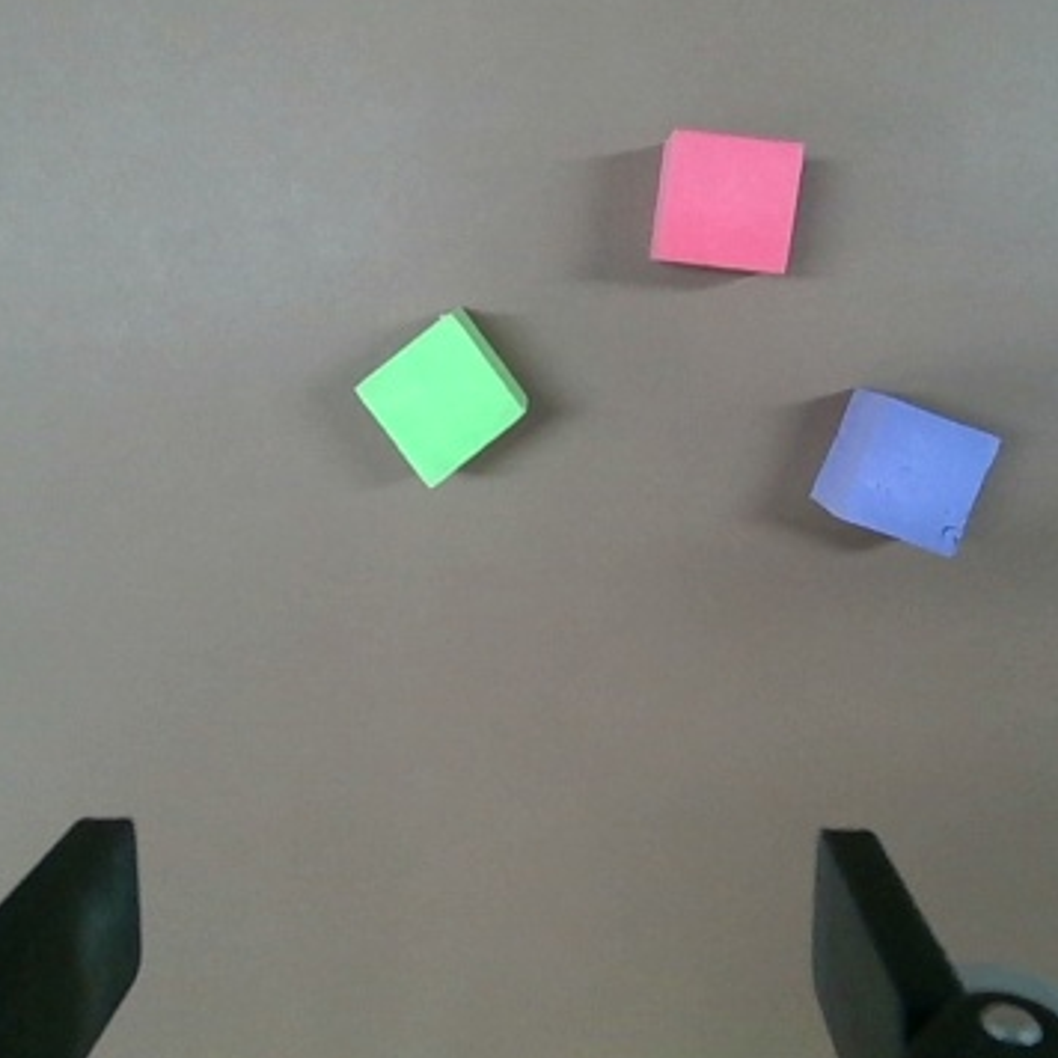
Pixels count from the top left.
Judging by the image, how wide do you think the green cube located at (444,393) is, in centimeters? 6.3 centimeters
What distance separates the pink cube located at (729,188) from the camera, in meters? 0.529 meters
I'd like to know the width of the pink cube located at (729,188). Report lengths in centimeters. 6.1 centimeters
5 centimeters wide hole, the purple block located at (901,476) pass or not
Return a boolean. false
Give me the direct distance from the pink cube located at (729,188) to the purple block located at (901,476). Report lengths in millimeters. 158 millimeters
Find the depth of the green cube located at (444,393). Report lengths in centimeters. 54.6 centimeters
